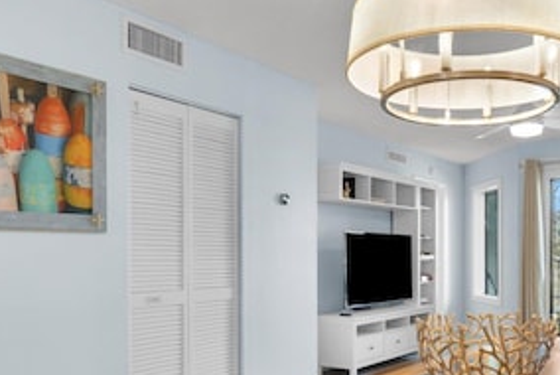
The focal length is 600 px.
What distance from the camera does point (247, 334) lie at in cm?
385

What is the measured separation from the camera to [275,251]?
4106 millimetres

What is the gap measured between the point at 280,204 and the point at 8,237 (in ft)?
5.62

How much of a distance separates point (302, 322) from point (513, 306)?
3.57 m

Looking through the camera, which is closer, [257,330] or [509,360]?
[509,360]

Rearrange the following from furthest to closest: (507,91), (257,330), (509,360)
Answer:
(257,330)
(507,91)
(509,360)

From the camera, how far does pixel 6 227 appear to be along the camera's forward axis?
2.87m

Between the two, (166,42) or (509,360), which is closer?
(509,360)

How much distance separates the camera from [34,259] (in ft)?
9.72

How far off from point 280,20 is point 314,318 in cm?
209

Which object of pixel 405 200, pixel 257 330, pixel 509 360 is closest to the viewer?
pixel 509 360

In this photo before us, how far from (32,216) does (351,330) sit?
9.75 feet

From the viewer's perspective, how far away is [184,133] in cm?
369

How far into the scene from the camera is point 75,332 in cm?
307

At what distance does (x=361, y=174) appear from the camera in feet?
18.8

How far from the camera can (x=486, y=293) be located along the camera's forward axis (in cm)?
739

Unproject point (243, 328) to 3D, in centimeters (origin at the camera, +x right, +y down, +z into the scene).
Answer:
(-21, 89, 384)

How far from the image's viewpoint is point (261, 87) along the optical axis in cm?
415

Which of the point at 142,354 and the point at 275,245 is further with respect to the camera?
the point at 275,245

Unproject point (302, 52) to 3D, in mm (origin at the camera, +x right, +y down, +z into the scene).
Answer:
(167, -824, 3859)

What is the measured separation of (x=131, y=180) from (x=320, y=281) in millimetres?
2681

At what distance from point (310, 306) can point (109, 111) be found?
6.24ft

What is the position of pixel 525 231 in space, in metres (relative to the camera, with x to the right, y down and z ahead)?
(2.82, 0.50, 6.49)
